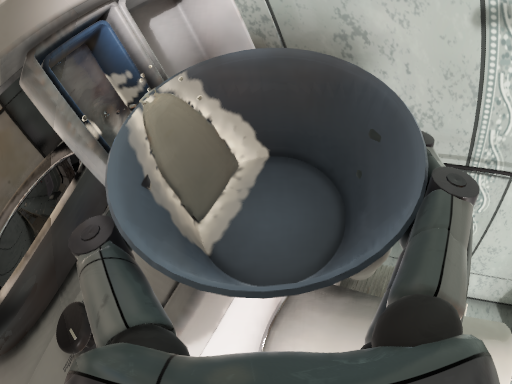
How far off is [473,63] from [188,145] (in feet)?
1.004

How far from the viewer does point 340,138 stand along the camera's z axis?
0.134 m

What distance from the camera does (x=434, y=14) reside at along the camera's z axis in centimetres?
18.3

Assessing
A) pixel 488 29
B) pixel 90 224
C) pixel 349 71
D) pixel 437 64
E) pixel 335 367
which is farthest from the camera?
pixel 437 64

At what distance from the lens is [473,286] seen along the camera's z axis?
0.493m

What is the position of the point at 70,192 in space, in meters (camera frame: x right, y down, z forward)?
(-0.195, 0.001, 0.229)

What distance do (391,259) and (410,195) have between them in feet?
2.062

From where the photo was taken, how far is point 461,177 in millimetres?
65

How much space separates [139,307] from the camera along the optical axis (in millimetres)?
56

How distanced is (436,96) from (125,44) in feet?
1.070

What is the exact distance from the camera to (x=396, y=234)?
61mm

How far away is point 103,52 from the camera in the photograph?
0.132 metres

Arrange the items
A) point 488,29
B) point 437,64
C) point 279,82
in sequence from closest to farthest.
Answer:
point 279,82 → point 488,29 → point 437,64

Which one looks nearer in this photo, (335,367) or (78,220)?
(335,367)

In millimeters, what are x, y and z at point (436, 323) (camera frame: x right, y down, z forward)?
(31, 23, 34)

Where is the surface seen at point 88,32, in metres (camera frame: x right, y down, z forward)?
(-0.092, -0.087, 0.104)

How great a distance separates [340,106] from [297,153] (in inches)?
1.81

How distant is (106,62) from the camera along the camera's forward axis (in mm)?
139

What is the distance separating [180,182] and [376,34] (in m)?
0.270

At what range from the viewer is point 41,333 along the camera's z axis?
162 mm

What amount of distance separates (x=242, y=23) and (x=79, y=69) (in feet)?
0.439

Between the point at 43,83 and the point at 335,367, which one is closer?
the point at 335,367

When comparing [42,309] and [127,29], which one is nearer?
[127,29]
